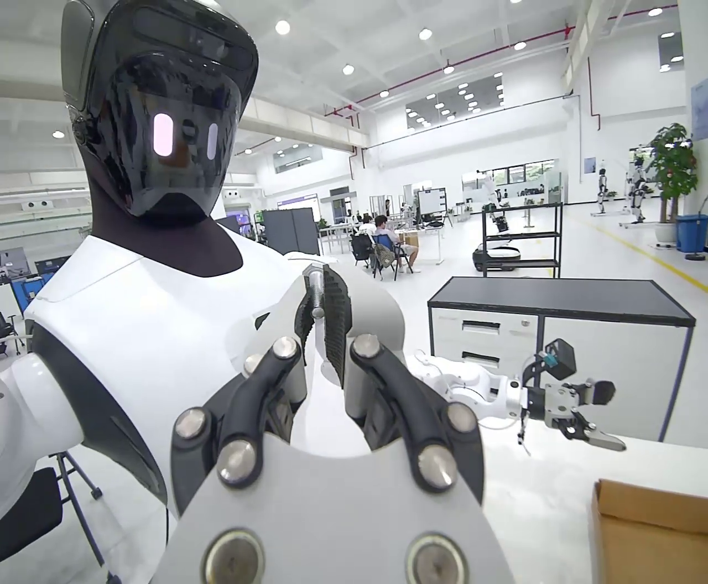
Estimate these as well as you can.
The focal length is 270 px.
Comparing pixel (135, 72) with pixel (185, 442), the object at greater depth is pixel (135, 72).
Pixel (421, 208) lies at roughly 672 centimetres from the camera.
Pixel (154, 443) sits 22 centimetres from the camera.
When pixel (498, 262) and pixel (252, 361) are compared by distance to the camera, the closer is pixel (252, 361).
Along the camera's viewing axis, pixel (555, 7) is 404 centimetres out.
